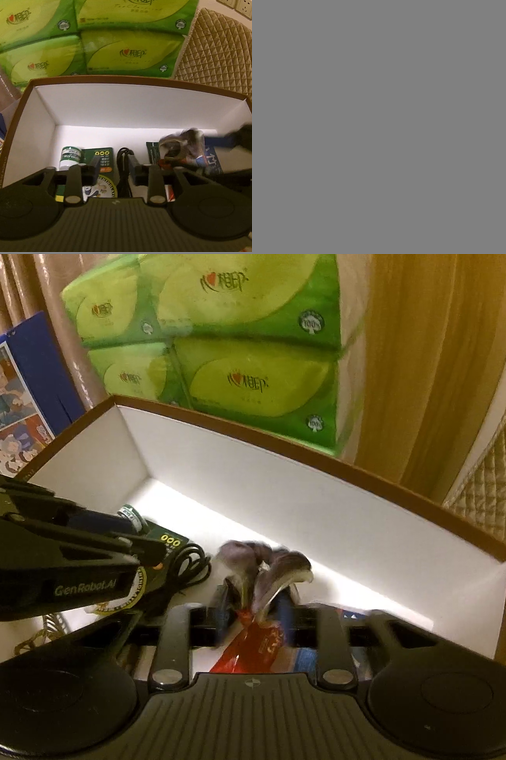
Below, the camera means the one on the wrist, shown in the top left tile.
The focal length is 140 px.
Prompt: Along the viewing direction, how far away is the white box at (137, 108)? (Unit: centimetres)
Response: around 22.0 cm

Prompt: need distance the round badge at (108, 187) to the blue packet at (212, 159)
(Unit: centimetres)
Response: around 18.0 cm

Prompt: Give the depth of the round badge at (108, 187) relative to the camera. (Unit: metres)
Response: around 0.194 m

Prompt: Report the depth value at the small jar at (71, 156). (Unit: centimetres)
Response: around 19.7 cm

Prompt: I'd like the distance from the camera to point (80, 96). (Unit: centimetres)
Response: around 19.1 cm

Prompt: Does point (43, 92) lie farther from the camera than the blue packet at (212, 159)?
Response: no

